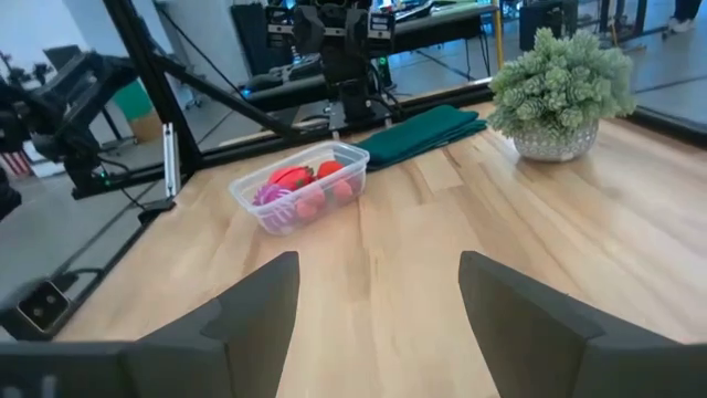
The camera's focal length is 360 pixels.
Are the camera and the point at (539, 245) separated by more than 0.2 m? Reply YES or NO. YES
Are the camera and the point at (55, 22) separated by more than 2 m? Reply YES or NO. YES
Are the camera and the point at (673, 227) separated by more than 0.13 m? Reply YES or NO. YES
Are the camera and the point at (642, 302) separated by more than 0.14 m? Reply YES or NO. YES
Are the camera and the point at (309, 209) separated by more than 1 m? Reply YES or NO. NO
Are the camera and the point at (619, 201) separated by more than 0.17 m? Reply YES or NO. YES
